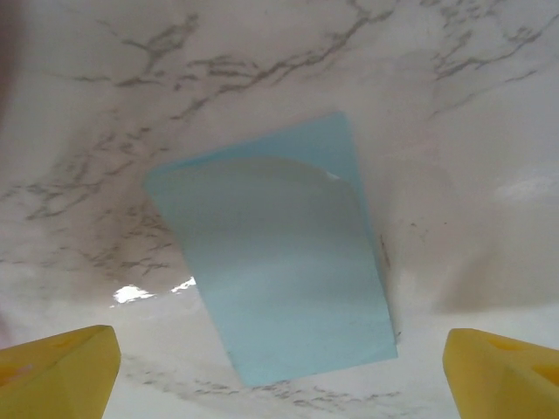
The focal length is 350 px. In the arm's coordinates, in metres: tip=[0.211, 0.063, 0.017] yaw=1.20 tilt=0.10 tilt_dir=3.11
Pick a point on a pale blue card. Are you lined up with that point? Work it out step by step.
Pale blue card: pixel (279, 279)
Where the gripper would land: (282, 315)
Error right in the picture ≈ -0.001 m
Error up in the picture ≈ 0.013 m
Picture right, in the arm's axes = (cos(yaw), sin(yaw)) = (cos(1.20), sin(1.20)) = (0.362, 0.932)
Picture up, in the arm's axes = (-sin(yaw), cos(yaw)) = (-0.932, 0.362)
Move = error right · picture right + error up · picture up = -0.001 · (0.362, 0.932) + 0.013 · (-0.932, 0.362) = (-0.012, 0.004) m
Target = tip + move = (0.211, 0.063) + (-0.012, 0.004) = (0.199, 0.067) m
Distance to move = √((-0.012)² + 0.004²) = 0.013 m
Lined up (within 0.02 m)? 0.013 < 0.02, so yes
